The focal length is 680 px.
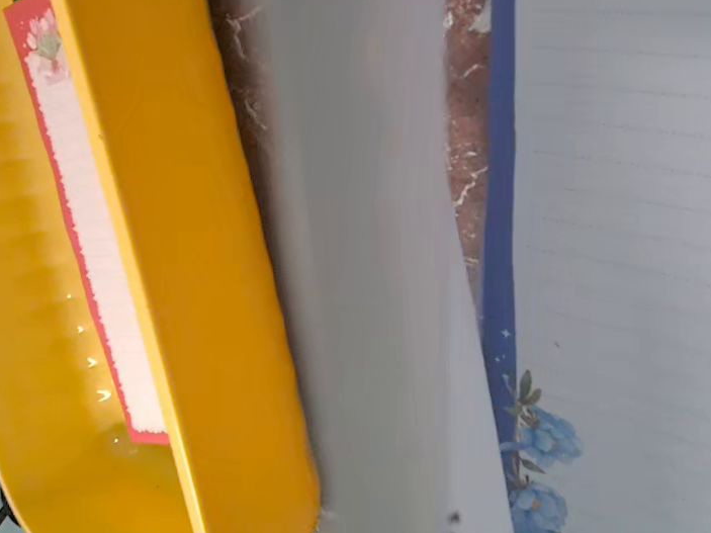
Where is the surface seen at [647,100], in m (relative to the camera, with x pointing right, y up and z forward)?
(0.076, 0.040, 0.167)

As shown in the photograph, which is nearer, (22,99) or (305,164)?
(305,164)

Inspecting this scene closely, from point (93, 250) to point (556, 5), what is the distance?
0.318 meters

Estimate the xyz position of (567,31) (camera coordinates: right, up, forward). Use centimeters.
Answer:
(5.8, 6.0, 17.5)

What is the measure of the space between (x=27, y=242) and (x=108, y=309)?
74 mm

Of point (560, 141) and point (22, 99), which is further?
point (22, 99)

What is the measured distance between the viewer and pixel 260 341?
0.291 metres

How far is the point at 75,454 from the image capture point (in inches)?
18.45

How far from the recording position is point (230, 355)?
277 mm

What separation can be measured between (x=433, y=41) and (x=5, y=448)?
37.0 cm

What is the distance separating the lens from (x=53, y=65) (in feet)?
1.256

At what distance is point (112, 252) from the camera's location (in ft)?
1.311

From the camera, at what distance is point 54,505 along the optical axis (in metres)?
0.448

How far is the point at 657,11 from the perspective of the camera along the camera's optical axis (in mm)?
158

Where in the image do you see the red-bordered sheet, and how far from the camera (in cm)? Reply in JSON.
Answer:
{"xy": [86, 215], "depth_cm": 40.7}

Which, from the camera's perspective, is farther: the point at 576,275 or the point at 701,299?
the point at 576,275

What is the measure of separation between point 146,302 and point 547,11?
0.522 ft

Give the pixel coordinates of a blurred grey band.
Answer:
(335,111)

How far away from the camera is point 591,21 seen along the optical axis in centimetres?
17.0
